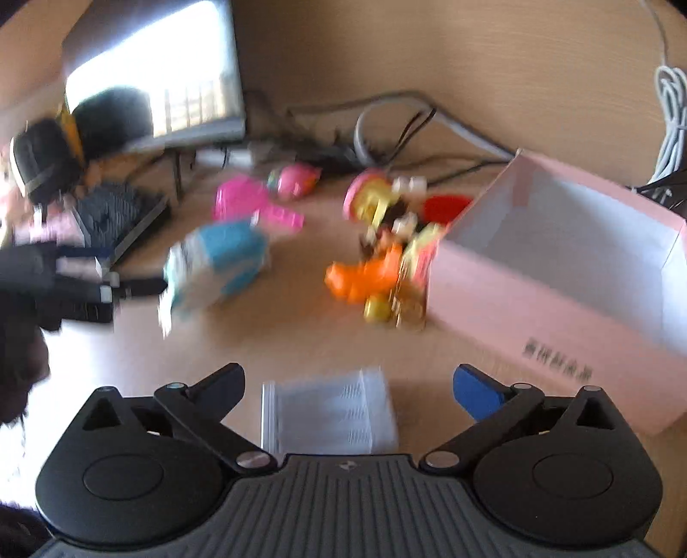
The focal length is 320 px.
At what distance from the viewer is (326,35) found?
340 millimetres

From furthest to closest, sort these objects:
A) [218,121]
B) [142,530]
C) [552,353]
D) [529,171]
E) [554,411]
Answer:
[218,121] → [529,171] → [552,353] → [554,411] → [142,530]

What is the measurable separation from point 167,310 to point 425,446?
223 millimetres

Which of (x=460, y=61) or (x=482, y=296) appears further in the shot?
(x=460, y=61)

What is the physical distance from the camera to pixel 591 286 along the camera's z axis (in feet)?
0.704

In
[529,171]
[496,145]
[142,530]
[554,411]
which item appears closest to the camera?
[142,530]

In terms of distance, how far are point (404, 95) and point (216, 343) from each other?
1.127ft

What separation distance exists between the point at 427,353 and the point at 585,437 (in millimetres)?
158

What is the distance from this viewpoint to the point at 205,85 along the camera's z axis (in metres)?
0.339

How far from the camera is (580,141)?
0.267 m

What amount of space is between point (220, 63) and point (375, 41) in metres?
0.200

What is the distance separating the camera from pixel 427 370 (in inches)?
7.96

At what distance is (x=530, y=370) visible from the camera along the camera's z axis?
182 mm

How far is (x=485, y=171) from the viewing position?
0.366m

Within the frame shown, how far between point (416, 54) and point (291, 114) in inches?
9.40

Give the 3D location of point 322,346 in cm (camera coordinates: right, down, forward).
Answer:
(-1.7, 4.0, 22.9)

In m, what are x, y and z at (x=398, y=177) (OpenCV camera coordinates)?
(0.067, -0.146, 0.388)

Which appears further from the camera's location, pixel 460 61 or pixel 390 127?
pixel 390 127

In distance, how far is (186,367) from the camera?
0.232m

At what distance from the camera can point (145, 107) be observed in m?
0.429

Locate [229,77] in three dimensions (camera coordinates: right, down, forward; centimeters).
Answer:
(-14.5, -26.6, 31.1)

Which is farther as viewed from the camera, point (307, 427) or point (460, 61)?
point (460, 61)

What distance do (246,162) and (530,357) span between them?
49.7 centimetres
